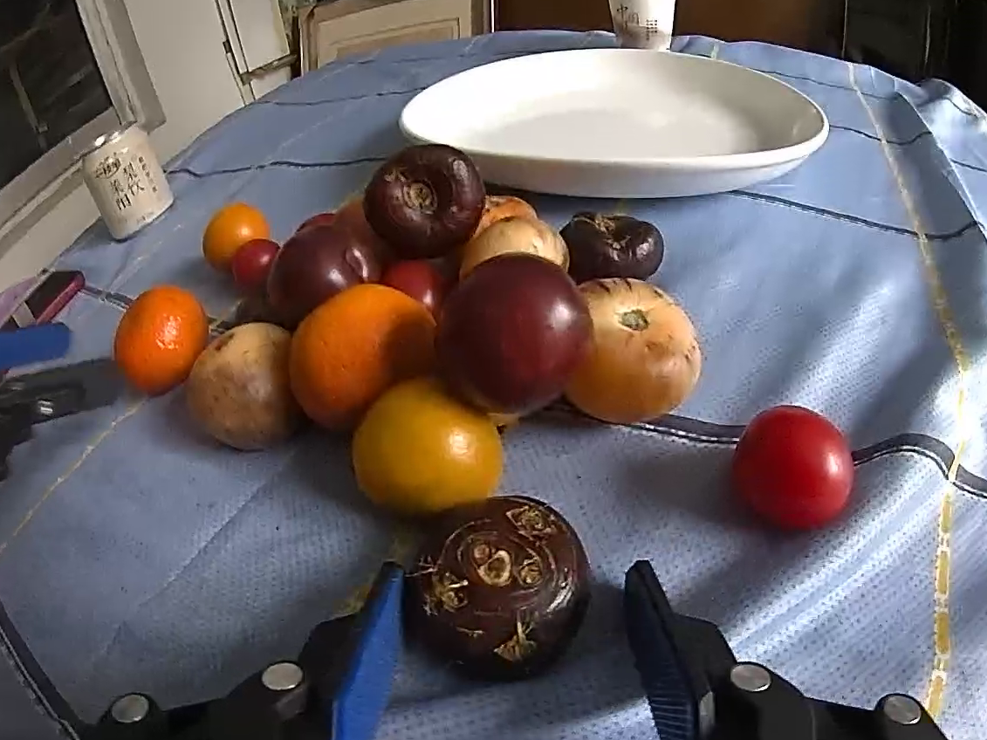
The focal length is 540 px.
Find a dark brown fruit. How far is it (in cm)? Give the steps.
Location: (498, 582)
Opposite edges: (420, 545), (580, 625)
Size in pixels = sqrt((580 - 420)^2 + (625 - 545)^2) = 179 px
True size: about 3.9 cm
Depth = focal length * true size / size in pixels = 540 * 3.9 / 179 = 11.8 cm
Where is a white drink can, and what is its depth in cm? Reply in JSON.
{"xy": [125, 180], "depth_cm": 30.0}
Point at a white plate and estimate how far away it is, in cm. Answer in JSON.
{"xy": [581, 121], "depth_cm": 31.0}
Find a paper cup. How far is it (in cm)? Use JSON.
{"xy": [644, 10], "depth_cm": 38.7}
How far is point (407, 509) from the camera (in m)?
0.13
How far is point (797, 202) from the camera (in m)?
0.23
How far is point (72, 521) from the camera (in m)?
0.15
